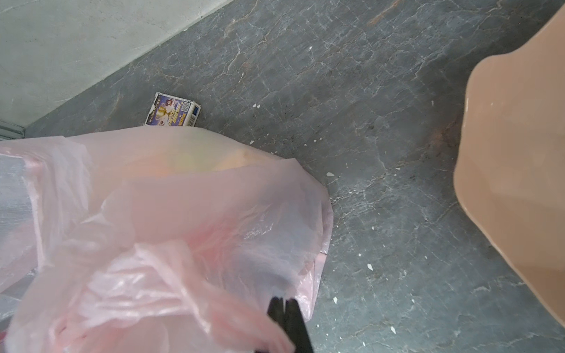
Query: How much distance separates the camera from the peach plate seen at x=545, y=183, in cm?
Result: Somewhere near 20.7 centimetres.
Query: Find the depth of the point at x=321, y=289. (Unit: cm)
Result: The camera is 26.4 centimetres from the point at x=321, y=289.
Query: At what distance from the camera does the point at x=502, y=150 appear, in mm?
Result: Its depth is about 210 millimetres.
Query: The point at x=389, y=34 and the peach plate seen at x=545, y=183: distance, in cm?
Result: Straight line: 22.0 centimetres.
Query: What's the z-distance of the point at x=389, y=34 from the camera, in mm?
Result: Around 296 millimetres.
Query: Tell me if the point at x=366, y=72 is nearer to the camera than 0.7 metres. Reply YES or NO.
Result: YES
